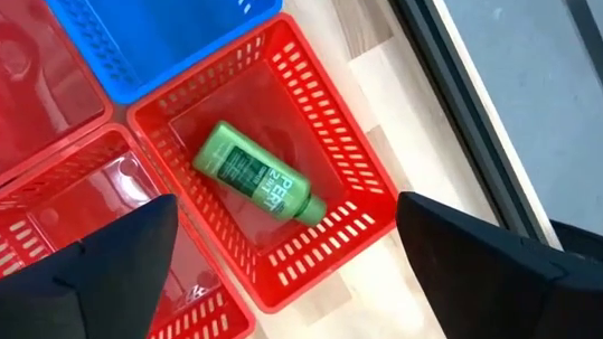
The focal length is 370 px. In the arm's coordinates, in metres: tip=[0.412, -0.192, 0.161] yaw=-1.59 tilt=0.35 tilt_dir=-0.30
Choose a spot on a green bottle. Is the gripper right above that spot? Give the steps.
Green bottle: pixel (232, 159)
Where the gripper would land: (255, 175)
Error right in the image ≈ -0.016 m
Error up in the image ≈ 0.011 m
Image right, in the arm's axes = (cos(yaw), sin(yaw)) = (cos(-1.59), sin(-1.59)) = (-0.019, -1.000)
Image up, in the arm's axes = (-sin(yaw), cos(yaw)) = (1.000, -0.019)
Move = error right × image right + error up × image up = -0.016 × (-0.019, -1.000) + 0.011 × (1.000, -0.019) = (0.011, 0.016) m
Goal = tip + move = (0.412, -0.192) + (0.011, 0.016) = (0.423, -0.176) m
Distance to move = √(0.011² + 0.016²) = 0.019 m
Lined up (within 0.02 m)? 0.019 < 0.02, so yes
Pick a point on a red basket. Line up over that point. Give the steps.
Red basket: pixel (261, 86)
Where the gripper would land: (255, 175)
Error right in the image ≈ 0.006 m
Error up in the image ≈ 0.063 m
Image right, in the arm's axes = (cos(yaw), sin(yaw)) = (cos(-1.59), sin(-1.59)) = (-0.019, -1.000)
Image up, in the arm's axes = (-sin(yaw), cos(yaw)) = (1.000, -0.019)
Move = error right × image right + error up × image up = 0.006 × (-0.019, -1.000) + 0.063 × (1.000, -0.019) = (0.063, -0.007) m
Goal = tip + move = (0.412, -0.192) + (0.063, -0.007) = (0.475, -0.199) m
Distance to move = √(0.063² + (-0.007)²) = 0.063 m
Already lined up (within 0.02 m)? 0.063 ≥ 0.02, so no
